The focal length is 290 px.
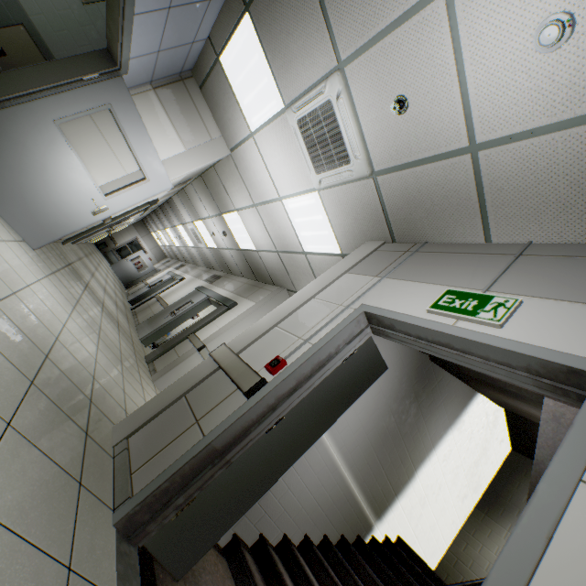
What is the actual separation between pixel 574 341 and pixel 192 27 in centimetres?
475

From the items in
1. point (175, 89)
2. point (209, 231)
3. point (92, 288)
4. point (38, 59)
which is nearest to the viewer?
point (38, 59)

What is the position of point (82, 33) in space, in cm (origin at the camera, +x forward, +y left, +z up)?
(392, 281, 347)

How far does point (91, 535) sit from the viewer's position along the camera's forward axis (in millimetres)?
1421

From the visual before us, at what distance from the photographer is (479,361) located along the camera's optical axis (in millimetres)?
1697

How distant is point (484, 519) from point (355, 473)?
408 centimetres

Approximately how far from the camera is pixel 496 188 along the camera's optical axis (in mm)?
2242

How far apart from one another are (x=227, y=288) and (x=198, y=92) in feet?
16.5

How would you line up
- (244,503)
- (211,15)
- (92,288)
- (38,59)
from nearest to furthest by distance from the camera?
(244,503)
(211,15)
(38,59)
(92,288)

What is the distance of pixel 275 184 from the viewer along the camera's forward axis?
462 cm

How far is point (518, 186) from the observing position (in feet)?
6.98

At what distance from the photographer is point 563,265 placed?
1.92 metres

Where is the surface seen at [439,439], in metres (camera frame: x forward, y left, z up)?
(4.94, -2.48, -2.46)

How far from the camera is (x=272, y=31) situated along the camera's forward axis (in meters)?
3.03

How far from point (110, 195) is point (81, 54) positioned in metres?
1.56

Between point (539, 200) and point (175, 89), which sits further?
point (175, 89)

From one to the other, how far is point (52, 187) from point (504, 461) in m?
9.62

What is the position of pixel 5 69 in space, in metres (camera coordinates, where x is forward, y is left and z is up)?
(3.59, 3.51, 2.74)

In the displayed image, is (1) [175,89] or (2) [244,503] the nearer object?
(2) [244,503]

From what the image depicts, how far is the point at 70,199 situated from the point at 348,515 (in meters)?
5.61

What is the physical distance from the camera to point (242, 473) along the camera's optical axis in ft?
6.59

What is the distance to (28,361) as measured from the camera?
1961mm

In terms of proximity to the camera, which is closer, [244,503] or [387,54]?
[244,503]
